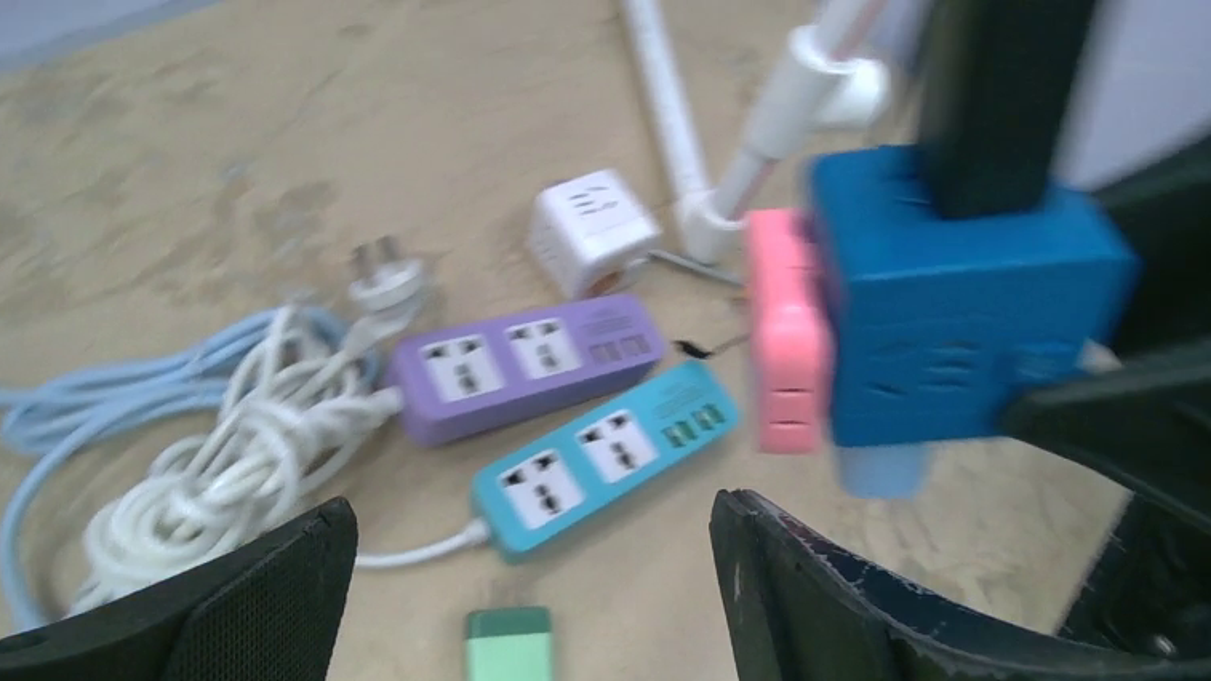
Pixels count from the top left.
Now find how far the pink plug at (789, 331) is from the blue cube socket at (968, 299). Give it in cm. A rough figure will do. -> 4
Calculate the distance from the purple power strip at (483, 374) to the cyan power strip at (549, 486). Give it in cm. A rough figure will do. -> 7
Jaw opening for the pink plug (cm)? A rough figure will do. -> 2
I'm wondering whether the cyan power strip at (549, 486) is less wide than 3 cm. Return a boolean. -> False
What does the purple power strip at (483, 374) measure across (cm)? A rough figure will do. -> 6
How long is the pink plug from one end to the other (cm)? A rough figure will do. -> 7
